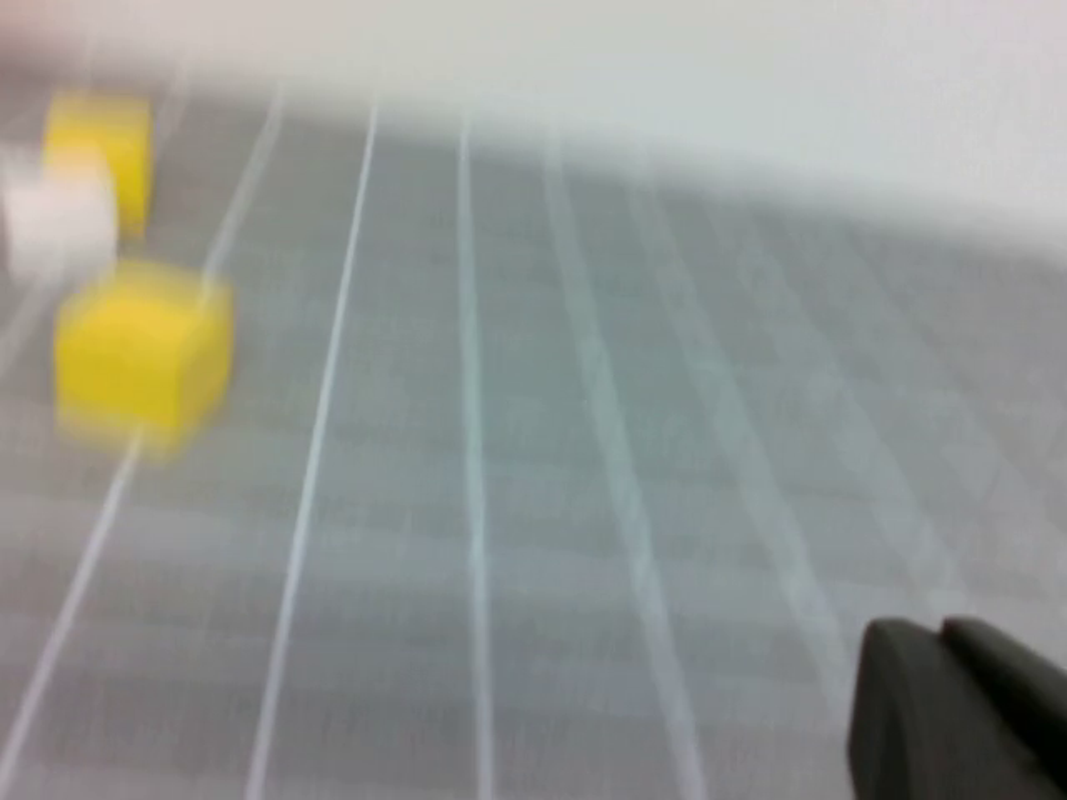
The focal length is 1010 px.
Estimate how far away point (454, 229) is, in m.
0.475
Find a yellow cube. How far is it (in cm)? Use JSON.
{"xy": [144, 354], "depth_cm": 27.6}
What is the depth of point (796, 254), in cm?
54.5
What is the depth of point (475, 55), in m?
0.573
